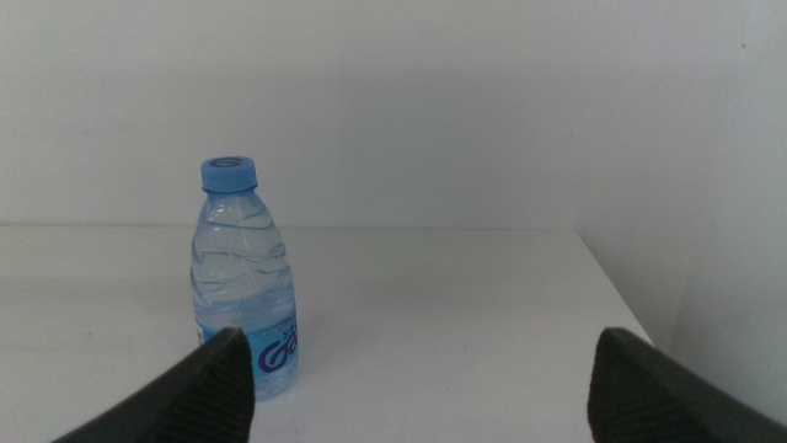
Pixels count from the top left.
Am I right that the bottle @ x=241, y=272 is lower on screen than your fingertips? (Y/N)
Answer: N
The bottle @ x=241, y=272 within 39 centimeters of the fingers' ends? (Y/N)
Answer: Y
